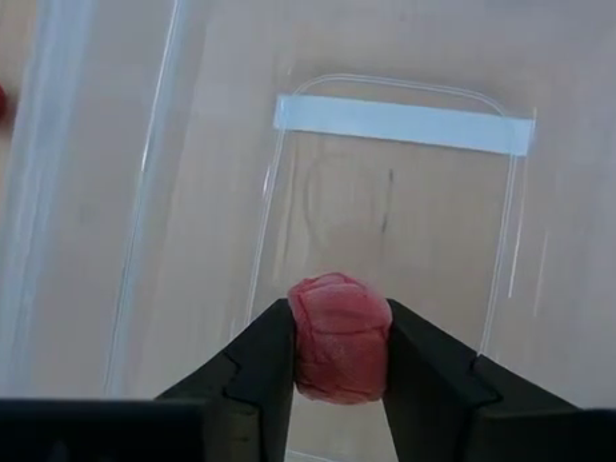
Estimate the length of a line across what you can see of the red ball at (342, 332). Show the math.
Physical size ≈ 2.9 cm
Edge pixels: (337, 273), (350, 403)
Apparent size = √((350 - 337)² + (403 - 273)²) = 131 px
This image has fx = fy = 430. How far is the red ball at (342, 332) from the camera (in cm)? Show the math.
Distance from the camera = focal length × physical size / apparent size = 430 × 2.9 / 131 = 9.5 cm
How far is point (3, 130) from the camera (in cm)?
15.6
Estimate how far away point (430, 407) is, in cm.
7.0
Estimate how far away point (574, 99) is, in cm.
13.7
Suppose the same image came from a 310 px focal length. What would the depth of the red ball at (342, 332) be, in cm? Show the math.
Distance from the camera = focal length × physical size / apparent size = 310 × 2.9 / 131 = 6.9 cm
